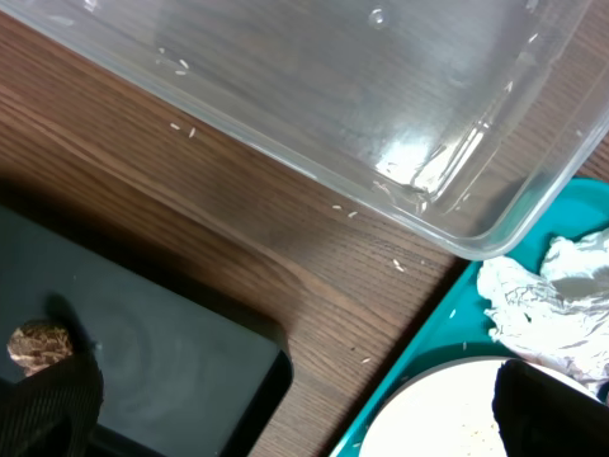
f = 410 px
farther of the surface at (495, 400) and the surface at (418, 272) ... surface at (418, 272)
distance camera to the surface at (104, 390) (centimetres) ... 32.0
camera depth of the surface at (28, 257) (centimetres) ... 29.7
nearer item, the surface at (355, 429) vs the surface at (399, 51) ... surface at (399, 51)
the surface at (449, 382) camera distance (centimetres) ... 29.6
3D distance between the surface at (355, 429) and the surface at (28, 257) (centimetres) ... 27.5
